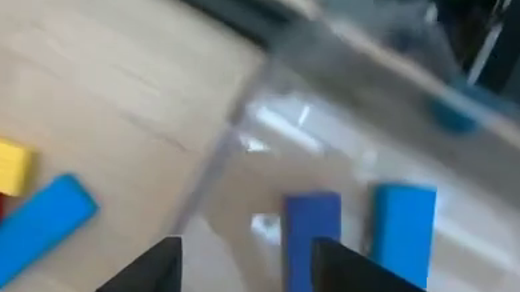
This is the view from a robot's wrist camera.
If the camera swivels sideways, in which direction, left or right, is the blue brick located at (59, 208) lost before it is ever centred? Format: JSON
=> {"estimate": "right"}
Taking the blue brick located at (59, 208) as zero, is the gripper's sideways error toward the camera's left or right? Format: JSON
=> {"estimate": "right"}
